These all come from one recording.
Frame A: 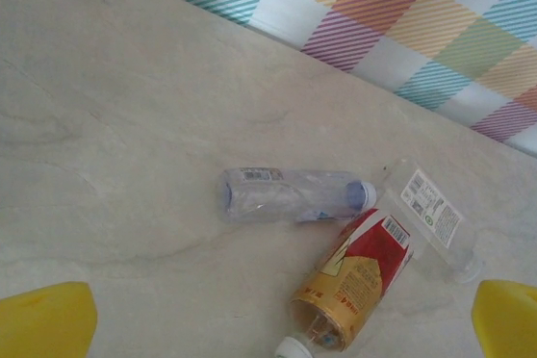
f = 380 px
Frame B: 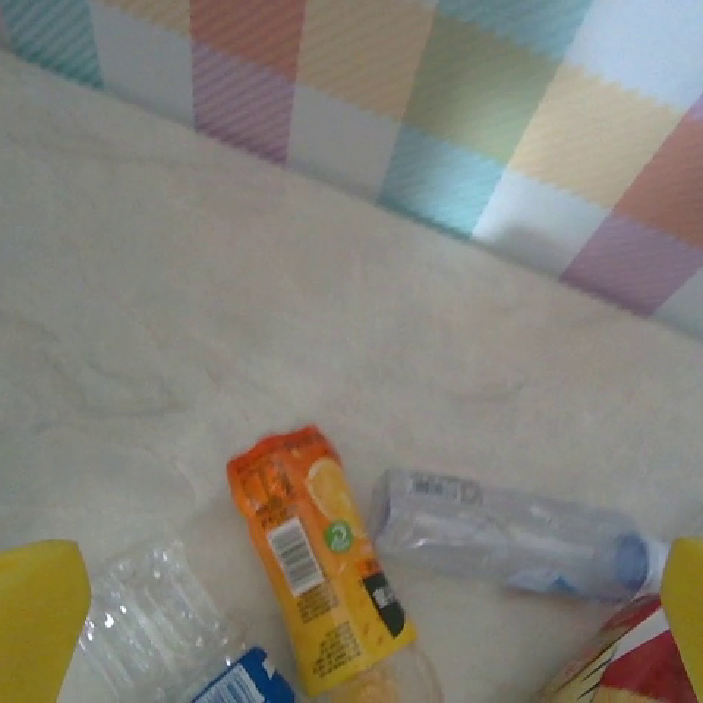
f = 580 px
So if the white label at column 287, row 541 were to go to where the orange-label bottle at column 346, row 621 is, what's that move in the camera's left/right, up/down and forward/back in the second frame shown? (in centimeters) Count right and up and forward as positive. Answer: (3.0, -3.3, -1.7)
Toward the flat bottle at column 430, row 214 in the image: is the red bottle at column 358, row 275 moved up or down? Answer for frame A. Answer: up
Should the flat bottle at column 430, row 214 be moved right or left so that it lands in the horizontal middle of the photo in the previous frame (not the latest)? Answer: left
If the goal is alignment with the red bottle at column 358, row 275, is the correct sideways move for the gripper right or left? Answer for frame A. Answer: right
